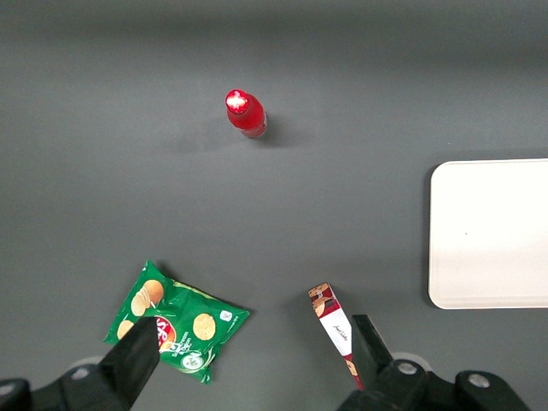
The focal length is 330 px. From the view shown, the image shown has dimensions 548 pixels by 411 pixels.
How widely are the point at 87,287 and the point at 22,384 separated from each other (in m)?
0.585

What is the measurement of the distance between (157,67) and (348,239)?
448 millimetres

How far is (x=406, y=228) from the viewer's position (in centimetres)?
58.9

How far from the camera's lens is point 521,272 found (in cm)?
58.8

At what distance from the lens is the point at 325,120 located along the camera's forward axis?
57.0cm

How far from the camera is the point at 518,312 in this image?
602 millimetres

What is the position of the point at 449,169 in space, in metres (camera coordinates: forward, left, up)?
(0.568, -0.298, 0.069)

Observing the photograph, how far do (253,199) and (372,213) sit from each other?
21.3 cm

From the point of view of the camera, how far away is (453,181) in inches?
22.44

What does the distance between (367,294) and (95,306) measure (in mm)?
503

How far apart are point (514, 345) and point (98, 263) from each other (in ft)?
2.558

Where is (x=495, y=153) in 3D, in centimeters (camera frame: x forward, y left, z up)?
(57.1, -37.9, 9.7)

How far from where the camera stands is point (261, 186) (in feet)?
1.919

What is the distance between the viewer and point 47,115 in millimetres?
576

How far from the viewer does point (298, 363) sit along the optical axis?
624 millimetres

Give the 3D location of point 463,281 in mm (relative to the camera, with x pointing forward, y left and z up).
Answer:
(591, -335, -128)

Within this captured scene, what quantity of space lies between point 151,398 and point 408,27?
0.817 meters

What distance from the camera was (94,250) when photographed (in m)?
0.601
